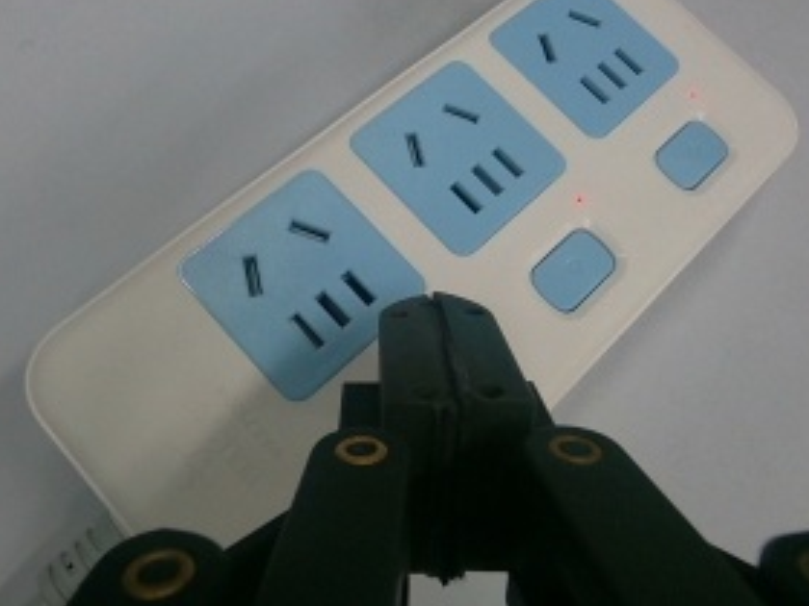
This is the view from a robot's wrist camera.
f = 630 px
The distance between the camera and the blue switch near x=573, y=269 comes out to 124 mm.
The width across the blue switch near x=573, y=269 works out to 11 mm.
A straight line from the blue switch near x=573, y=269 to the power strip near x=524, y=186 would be 20 mm long.
